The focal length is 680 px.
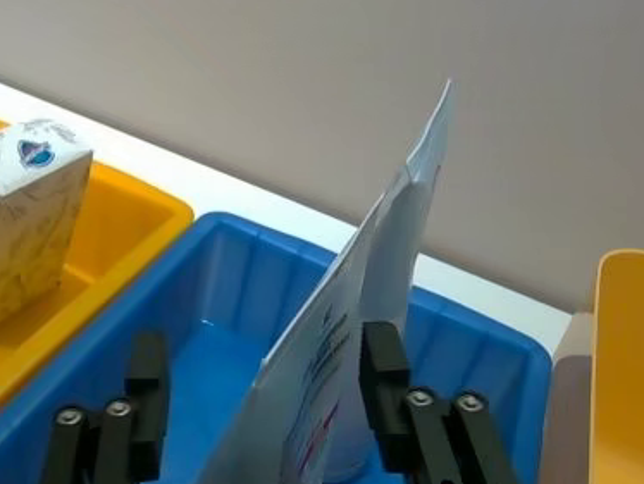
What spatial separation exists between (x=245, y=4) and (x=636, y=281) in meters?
0.288

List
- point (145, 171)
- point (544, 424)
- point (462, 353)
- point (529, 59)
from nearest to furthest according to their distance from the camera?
1. point (544, 424)
2. point (462, 353)
3. point (529, 59)
4. point (145, 171)

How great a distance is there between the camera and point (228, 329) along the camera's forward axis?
1.208 ft

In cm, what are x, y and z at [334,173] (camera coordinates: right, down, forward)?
(0.8, -4.9, 49.1)

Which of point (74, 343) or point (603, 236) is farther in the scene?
point (603, 236)

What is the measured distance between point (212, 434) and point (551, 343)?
0.241 meters

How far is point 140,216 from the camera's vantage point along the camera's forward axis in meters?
0.339

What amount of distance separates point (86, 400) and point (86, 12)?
0.342 metres

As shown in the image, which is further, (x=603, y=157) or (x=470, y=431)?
(x=603, y=157)

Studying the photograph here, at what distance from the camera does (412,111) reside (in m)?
0.449

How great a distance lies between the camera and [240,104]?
48.6 cm

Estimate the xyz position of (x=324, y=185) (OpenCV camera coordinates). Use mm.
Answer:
(1, -41, 499)

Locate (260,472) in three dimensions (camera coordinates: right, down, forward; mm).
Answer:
(-15, 55, 159)

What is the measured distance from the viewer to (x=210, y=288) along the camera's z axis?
0.357 m

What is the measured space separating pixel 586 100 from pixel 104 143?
13.18 inches

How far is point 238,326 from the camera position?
365 millimetres

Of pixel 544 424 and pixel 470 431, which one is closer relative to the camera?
pixel 470 431

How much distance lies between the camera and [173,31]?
47.3 cm

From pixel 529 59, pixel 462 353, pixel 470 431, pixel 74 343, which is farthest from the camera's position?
pixel 529 59

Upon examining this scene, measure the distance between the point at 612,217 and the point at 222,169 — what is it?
0.891ft

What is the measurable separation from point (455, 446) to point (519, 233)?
0.339 m

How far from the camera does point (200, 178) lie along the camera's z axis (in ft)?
1.669

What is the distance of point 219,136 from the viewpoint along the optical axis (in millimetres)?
508
